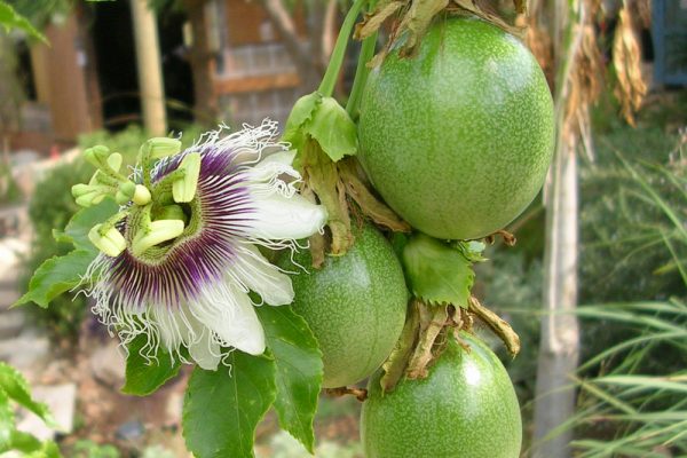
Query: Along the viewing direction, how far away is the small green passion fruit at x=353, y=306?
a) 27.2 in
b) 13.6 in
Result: b
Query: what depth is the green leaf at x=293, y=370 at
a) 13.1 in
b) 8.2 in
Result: a
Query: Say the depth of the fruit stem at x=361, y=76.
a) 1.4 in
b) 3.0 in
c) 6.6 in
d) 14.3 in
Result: d
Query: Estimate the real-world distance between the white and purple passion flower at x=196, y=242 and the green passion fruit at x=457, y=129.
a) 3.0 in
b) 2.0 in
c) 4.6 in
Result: a
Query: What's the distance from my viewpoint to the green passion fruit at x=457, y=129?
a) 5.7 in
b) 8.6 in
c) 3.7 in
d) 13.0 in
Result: d
